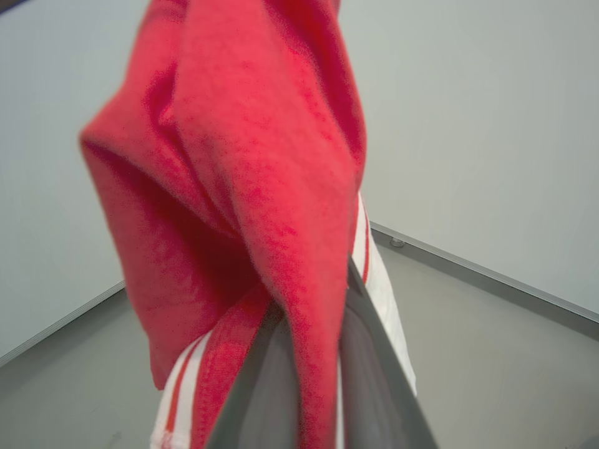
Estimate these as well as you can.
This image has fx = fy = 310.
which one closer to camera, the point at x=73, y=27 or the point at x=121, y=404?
The point at x=73, y=27

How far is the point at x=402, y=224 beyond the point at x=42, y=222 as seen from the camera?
293mm

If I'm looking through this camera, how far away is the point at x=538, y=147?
511mm

